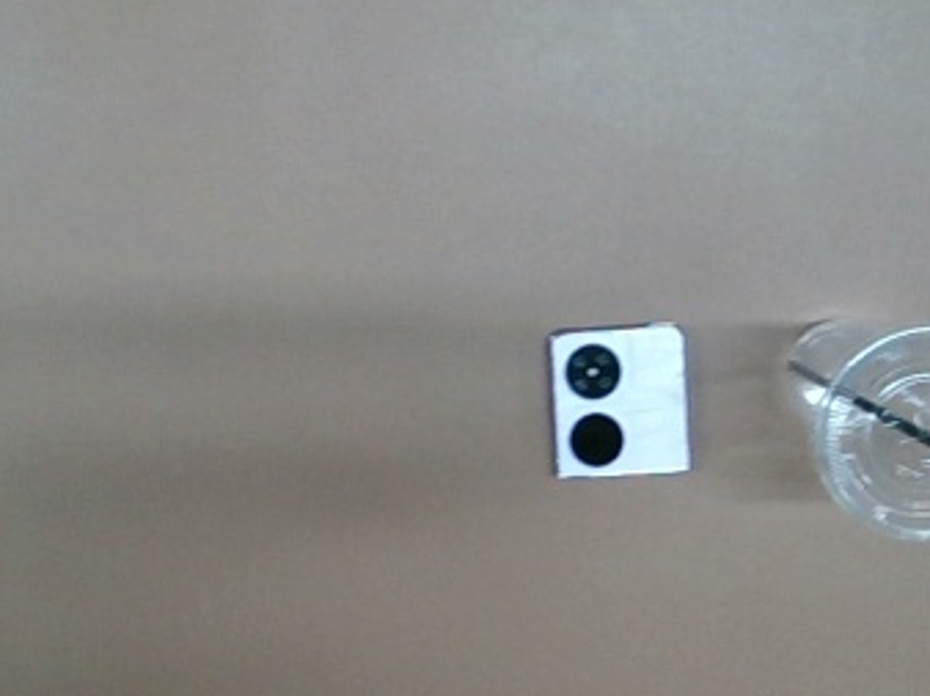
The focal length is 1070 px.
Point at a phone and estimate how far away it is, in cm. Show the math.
Pixel: (620, 403)
Edges: (616, 328), (624, 474)
Apparent size = √((624 - 616)² + (474 - 328)²) = 146 px
Real size ≈ 8.4 cm
Depth = focal length × real size / apparent size = 1070 × 8.4 / 146 = 61.6 cm
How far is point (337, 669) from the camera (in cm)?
64.7
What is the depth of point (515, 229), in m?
0.599
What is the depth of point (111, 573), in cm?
64.1
